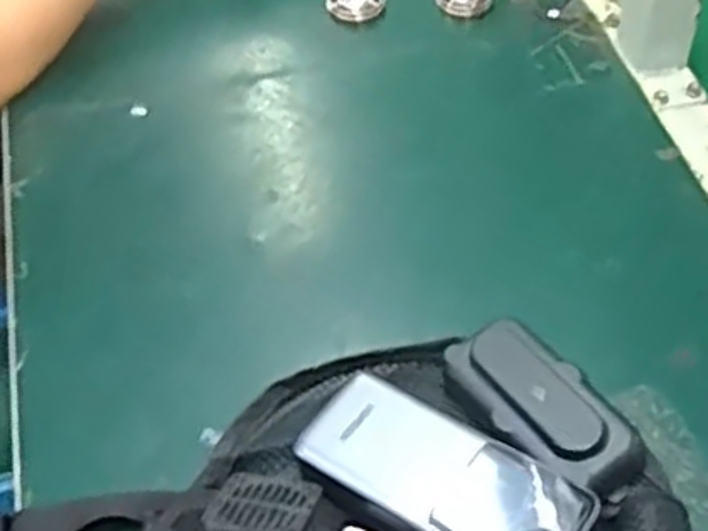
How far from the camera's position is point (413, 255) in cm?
56.5

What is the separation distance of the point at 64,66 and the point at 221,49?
0.329 feet

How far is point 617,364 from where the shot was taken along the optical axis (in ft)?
1.66

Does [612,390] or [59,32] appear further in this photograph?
[59,32]

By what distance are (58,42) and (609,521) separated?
0.47m

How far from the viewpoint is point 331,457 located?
17.00 inches

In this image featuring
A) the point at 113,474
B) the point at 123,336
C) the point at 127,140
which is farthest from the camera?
the point at 127,140

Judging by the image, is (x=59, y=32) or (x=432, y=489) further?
(x=59, y=32)

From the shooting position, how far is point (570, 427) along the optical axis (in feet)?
1.43

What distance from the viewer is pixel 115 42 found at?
0.69 m

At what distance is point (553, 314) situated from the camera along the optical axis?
530 millimetres

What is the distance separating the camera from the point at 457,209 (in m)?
0.58

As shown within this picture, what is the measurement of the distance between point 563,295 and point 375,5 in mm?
276

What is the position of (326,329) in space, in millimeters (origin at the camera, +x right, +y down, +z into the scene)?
(-15, 35, 545)

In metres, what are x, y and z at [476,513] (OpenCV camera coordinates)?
(0.051, 0.103, 0.409)

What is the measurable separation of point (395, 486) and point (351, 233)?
0.636 feet

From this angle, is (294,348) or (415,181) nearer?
(294,348)

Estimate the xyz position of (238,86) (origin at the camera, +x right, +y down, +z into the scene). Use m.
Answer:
(-0.074, -0.116, 0.658)

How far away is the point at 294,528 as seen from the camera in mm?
405

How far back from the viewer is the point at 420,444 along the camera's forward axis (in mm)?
434

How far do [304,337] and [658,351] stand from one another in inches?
7.45

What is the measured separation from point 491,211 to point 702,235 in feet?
0.40

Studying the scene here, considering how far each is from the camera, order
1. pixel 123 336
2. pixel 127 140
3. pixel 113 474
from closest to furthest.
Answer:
pixel 113 474 → pixel 123 336 → pixel 127 140
